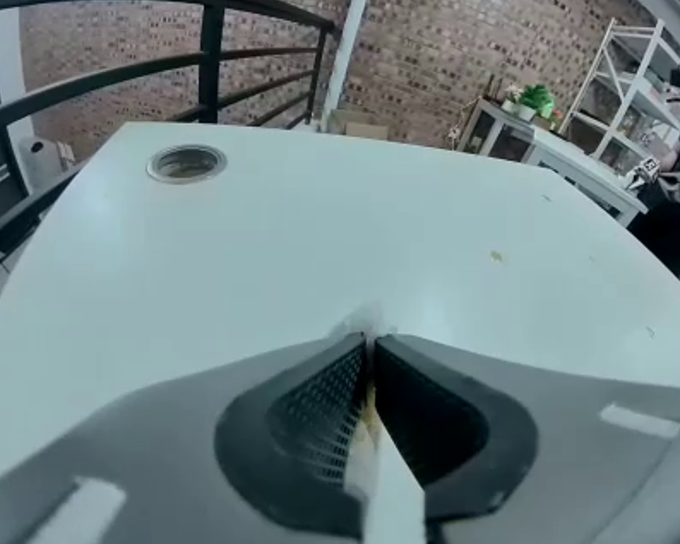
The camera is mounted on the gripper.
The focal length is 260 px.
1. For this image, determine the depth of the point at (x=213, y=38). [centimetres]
I'd estimate 55.4cm.
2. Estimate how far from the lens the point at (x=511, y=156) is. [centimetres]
Close to 189.8cm.
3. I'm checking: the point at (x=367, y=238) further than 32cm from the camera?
no
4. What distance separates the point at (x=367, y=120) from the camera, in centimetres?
Close to 201.6cm.
